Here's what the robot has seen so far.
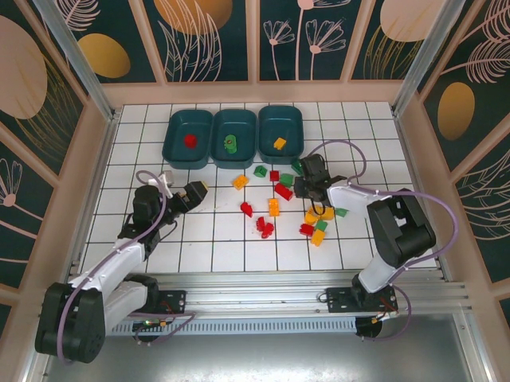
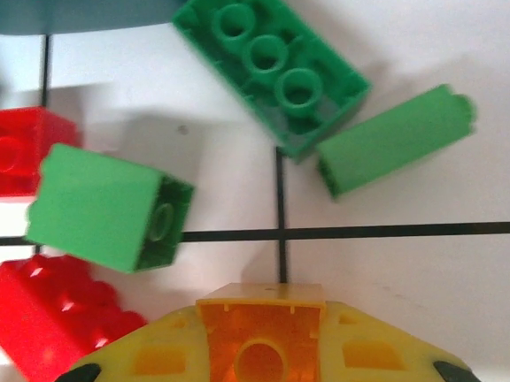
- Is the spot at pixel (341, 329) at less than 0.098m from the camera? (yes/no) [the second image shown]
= Yes.
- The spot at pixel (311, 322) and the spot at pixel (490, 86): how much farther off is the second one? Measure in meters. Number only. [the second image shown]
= 0.041
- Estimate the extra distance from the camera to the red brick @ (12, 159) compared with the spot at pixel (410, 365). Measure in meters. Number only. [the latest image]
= 0.064
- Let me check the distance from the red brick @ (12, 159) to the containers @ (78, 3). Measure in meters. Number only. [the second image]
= 0.060
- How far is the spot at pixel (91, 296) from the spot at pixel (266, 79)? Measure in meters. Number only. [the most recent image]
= 0.094
